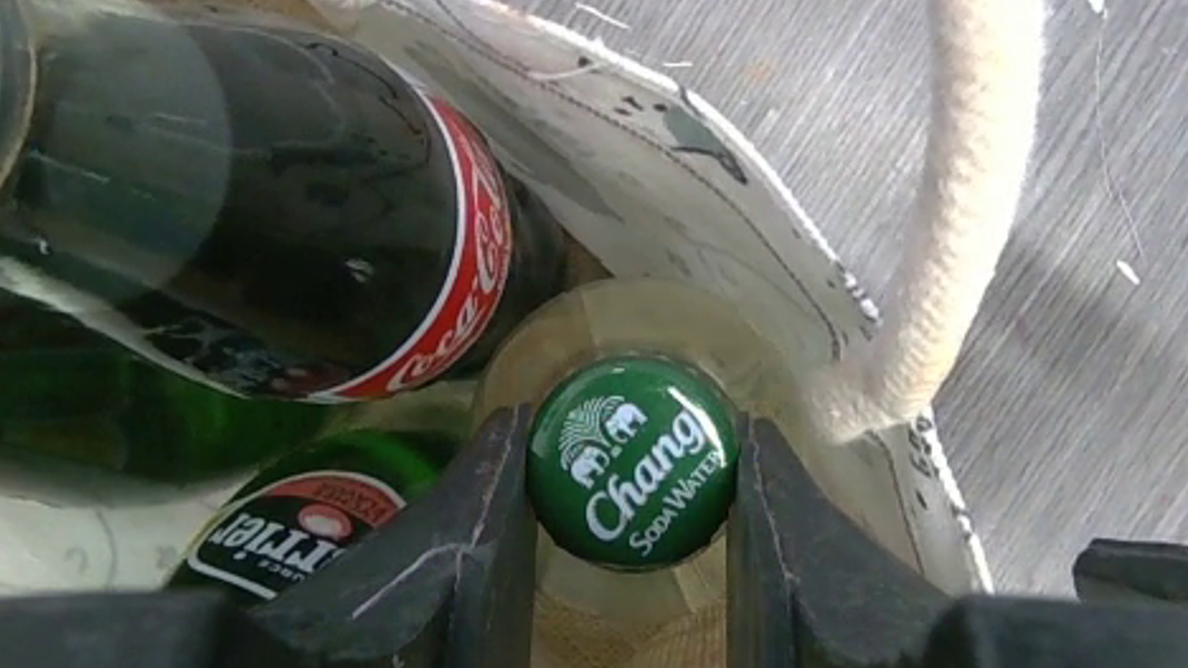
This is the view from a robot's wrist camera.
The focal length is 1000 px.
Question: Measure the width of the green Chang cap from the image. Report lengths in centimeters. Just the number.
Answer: 2.5

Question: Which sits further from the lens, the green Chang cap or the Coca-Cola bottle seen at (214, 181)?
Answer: green Chang cap

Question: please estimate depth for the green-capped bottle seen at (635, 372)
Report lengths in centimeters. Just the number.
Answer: 12.4

